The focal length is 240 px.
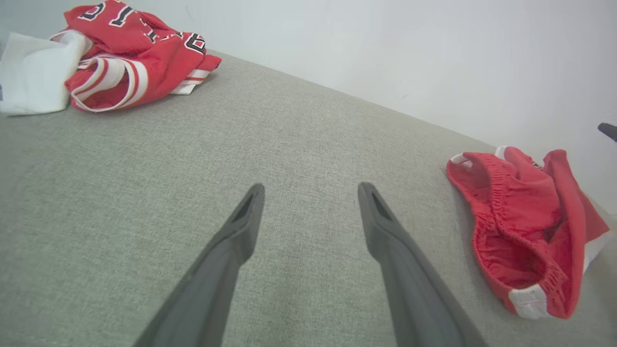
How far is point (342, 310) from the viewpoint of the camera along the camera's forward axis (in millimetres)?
167

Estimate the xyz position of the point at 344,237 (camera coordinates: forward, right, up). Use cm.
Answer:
(20.2, 3.1, -4.7)

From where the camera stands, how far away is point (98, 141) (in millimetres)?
199

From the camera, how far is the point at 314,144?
0.272 m

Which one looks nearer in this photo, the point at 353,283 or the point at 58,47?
the point at 353,283

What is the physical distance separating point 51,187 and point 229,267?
0.621 feet

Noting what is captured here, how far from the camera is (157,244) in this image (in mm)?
161

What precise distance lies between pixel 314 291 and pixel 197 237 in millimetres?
94

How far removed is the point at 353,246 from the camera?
0.199 meters

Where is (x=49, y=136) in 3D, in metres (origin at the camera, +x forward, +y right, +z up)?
(0.189, -0.224, 0.041)

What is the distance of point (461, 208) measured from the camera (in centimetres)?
26.8

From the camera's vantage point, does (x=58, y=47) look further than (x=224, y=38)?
No

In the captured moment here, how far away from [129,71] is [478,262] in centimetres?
37.5

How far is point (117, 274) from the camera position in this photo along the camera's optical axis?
143mm

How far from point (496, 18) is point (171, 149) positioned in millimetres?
737

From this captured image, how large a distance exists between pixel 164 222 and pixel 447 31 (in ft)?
2.294

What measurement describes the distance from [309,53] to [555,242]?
0.595 meters

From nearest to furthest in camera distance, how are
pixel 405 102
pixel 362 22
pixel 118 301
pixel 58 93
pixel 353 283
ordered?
1. pixel 118 301
2. pixel 353 283
3. pixel 58 93
4. pixel 362 22
5. pixel 405 102

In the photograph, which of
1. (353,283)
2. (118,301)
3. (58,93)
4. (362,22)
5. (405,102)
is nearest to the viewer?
(118,301)

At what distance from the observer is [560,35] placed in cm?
52.6

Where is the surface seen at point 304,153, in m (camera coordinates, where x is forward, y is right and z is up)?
(0.256, -0.005, 0.032)

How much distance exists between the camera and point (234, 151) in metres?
0.232

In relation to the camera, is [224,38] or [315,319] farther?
[224,38]
